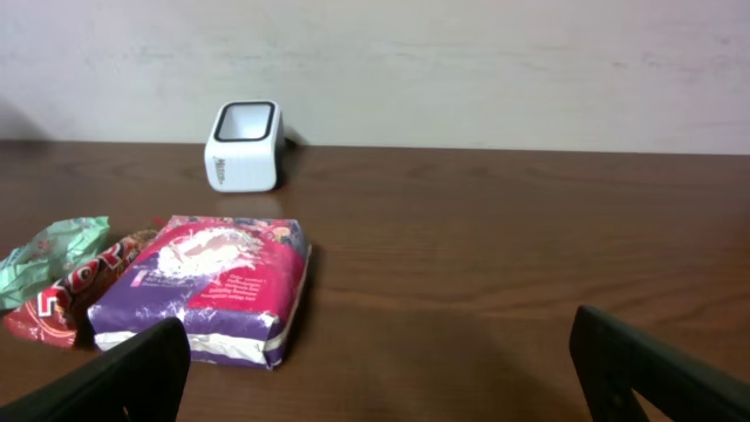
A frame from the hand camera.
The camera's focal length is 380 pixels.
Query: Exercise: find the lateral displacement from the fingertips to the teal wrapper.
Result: left 285 millimetres
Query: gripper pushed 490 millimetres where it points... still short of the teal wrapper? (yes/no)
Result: no
